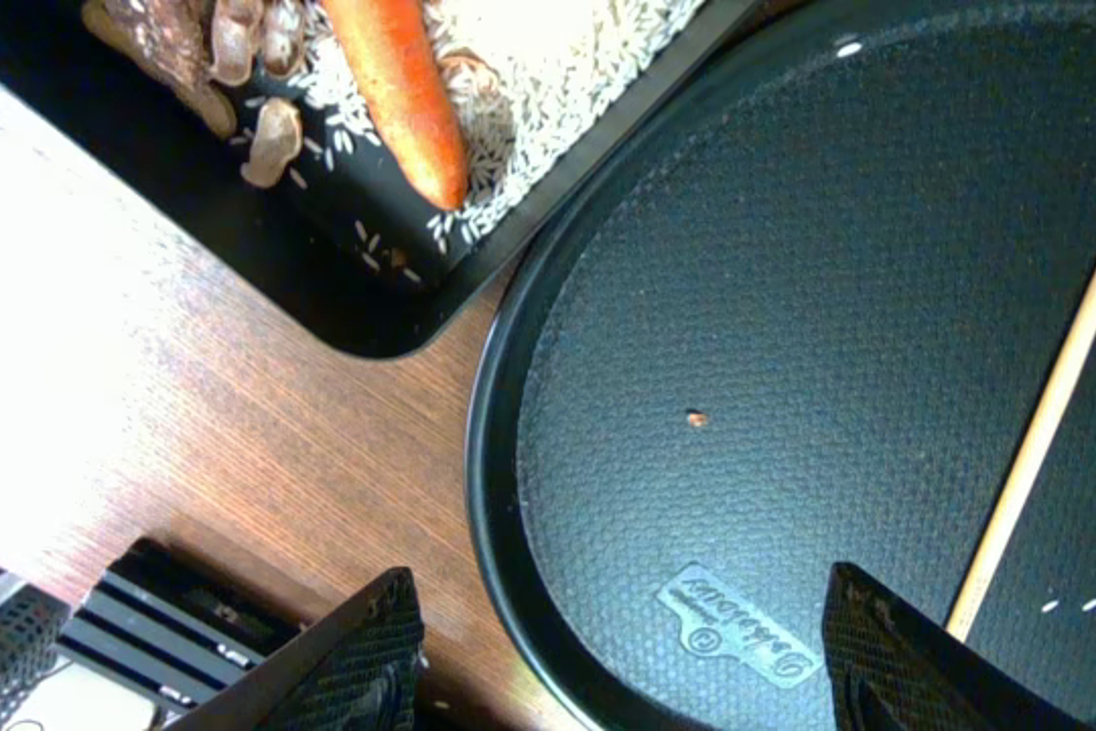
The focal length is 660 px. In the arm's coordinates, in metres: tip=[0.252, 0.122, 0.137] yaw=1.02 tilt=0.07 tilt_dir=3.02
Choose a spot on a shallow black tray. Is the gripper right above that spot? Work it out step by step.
Shallow black tray: pixel (362, 305)
Where the gripper would land: (637, 303)
Gap right in the image ~ -0.091 m
Gap up in the image ~ 0.001 m
Image right, in the arm's axes = (cos(yaw), sin(yaw)) = (cos(1.02), sin(1.02)) = (0.523, 0.852)
Image up, in the arm's axes = (-sin(yaw), cos(yaw)) = (-0.852, 0.523)
Move = gap right * image right + gap up * image up = -0.091 * (0.523, 0.852) + 0.001 * (-0.852, 0.523) = (-0.048, -0.077) m
Target = tip + move = (0.252, 0.122) + (-0.048, -0.077) = (0.204, 0.045) m
Distance to move = sqrt((-0.048)**2 + (-0.077)**2) = 0.091 m
Lined up (within 0.02 m)? 0.091 >= 0.02, so no
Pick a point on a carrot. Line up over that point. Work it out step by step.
Carrot: pixel (392, 92)
Where the gripper would land: (637, 303)
Gap right in the image ~ -0.070 m
Gap up in the image ~ 0.068 m
Image right, in the arm's axes = (cos(yaw), sin(yaw)) = (cos(1.02), sin(1.02)) = (0.523, 0.852)
Image up, in the arm's axes = (-sin(yaw), cos(yaw)) = (-0.852, 0.523)
Move = gap right * image right + gap up * image up = -0.070 * (0.523, 0.852) + 0.068 * (-0.852, 0.523) = (-0.095, -0.024) m
Target = tip + move = (0.252, 0.122) + (-0.095, -0.024) = (0.157, 0.098) m
Distance to move = sqrt((-0.095)**2 + (-0.024)**2) = 0.098 m
Lined up already (within 0.02 m)? 0.098 >= 0.02, so no
